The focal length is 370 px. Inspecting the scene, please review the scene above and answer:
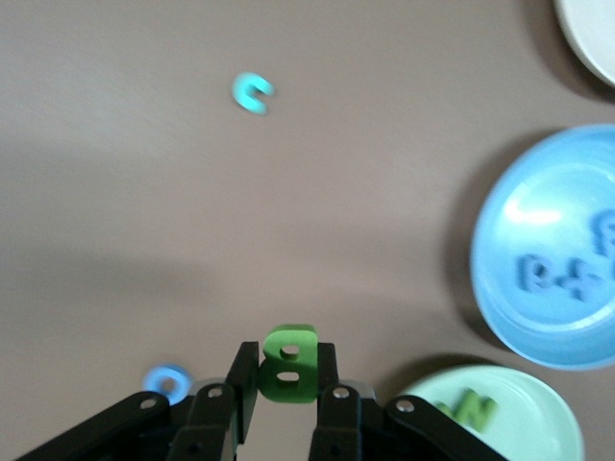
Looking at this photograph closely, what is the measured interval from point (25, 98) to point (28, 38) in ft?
0.131

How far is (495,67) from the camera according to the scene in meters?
0.292

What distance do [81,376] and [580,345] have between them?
424 mm

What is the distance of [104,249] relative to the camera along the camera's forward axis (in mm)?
284

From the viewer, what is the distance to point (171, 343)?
30.0 centimetres

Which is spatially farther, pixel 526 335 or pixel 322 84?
pixel 526 335

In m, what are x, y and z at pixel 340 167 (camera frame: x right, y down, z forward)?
(0.024, -0.052, 0.292)

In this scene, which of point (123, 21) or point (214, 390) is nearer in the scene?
point (214, 390)

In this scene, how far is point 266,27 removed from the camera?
10.67 inches

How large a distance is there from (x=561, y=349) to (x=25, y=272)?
444mm

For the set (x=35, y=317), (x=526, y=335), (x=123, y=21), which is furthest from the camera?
(x=526, y=335)

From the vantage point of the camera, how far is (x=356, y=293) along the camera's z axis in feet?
1.012

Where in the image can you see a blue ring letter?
(169, 379)

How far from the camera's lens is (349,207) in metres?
0.297

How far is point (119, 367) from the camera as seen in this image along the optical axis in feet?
0.978

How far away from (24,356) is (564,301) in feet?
1.478

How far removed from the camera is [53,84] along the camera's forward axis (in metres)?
0.263

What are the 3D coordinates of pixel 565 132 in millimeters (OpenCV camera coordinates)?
(207, -83, 300)
